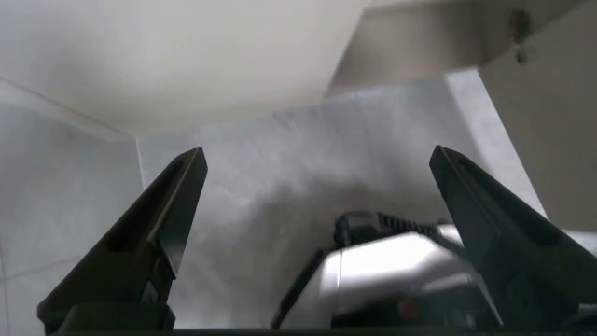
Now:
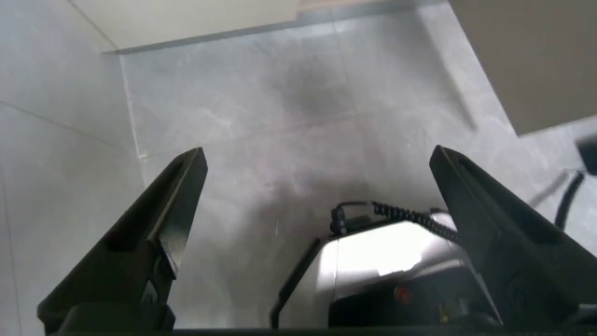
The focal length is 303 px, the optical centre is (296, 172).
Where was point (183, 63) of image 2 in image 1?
[197, 137]
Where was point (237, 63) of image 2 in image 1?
[254, 136]
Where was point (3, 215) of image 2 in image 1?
out of view
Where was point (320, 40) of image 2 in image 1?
[343, 111]
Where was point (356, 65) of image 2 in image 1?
[381, 138]
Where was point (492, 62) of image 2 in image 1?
[532, 151]
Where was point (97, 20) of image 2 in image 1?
[108, 120]
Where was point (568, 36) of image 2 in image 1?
out of view
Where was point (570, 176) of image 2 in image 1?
out of view
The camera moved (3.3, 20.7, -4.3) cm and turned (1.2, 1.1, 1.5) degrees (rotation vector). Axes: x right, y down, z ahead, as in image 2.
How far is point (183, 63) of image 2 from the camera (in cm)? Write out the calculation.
In image 1: (197, 137)
Lens distortion: small
Without the rotation = (197, 137) rotated by (-1.2, -1.1, -1.5) degrees = (190, 146)
Shift in y = 146 - 63 = 83 px
Pixels from centre = 146 - 172 = -26 px
Depth = (focal length · move down - pixels from centre · move ahead) / shift = (303 · 20.7 - (-26) · (-4.3)) / 83 = (6272.1 - 111.8) / 83 = 6160.3 / 83 = 74.2 cm
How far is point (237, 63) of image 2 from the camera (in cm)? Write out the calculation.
In image 1: (254, 136)
Lens distortion: small
Without the rotation = (254, 136) rotated by (-1.2, -1.1, -1.5) degrees = (247, 144)
Shift in y = 144 - 63 = 81 px
Pixels from centre = 144 - 172 = -28 px
Depth = (focal length · move down - pixels from centre · move ahead) / shift = (303 · 20.7 - (-28) · (-4.3)) / 81 = (6272.1 - 120.4) / 81 = 6151.7 / 81 = 75.9 cm
